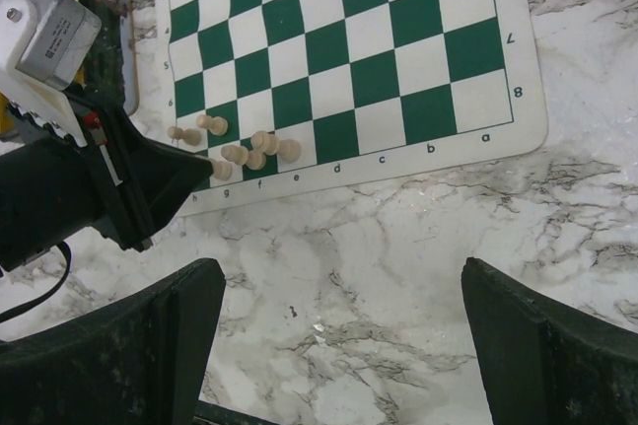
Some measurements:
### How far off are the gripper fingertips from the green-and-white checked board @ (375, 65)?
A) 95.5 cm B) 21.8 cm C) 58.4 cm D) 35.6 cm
B)

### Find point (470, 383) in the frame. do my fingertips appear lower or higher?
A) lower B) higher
B)

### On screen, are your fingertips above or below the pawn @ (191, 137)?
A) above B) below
B)

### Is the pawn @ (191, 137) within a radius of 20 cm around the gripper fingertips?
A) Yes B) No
B)

